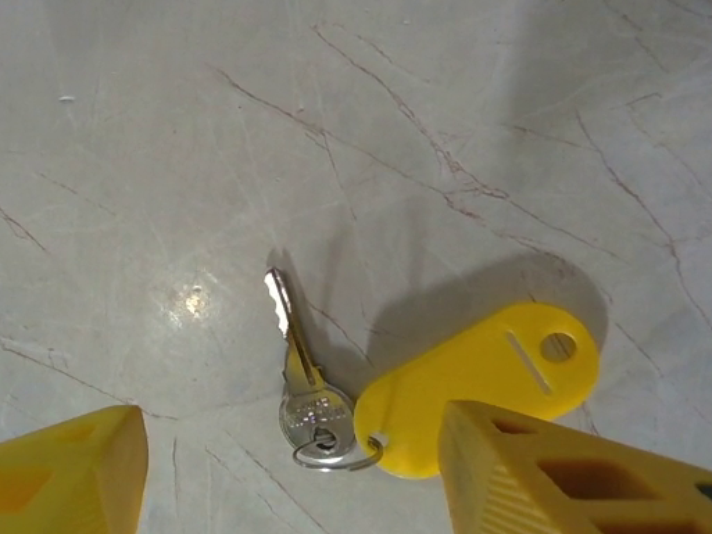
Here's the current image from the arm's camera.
(1) An arrow drawn on the photo from the small silver key near (314, 408) to the oval yellow fob near (530, 359) points which way horizontally, left or right?
Solution: right
(2) If the oval yellow fob near (530, 359) were pushed directly away from the small silver key near (314, 408), would it move to the left or right in the image?
Solution: right
